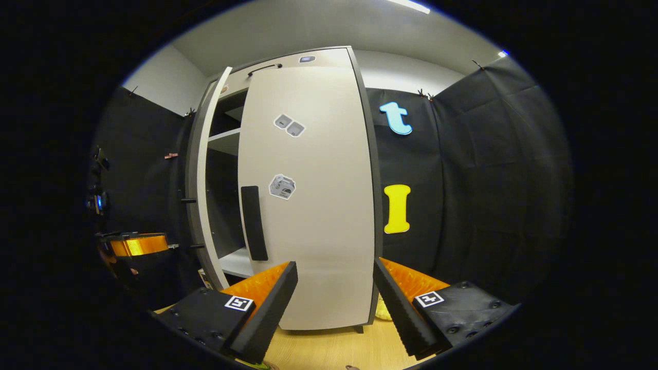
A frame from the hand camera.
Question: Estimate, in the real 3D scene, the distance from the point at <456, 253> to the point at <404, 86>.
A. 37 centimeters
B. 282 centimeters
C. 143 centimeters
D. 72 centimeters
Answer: C. 143 centimeters

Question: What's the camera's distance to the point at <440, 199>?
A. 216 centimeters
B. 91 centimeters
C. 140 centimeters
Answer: B. 91 centimeters

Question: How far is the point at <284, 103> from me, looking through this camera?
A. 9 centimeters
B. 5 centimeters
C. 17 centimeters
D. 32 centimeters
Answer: D. 32 centimeters

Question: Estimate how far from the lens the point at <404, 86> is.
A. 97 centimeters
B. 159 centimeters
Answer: A. 97 centimeters

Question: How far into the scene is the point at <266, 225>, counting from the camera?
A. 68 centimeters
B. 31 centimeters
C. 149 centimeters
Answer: B. 31 centimeters

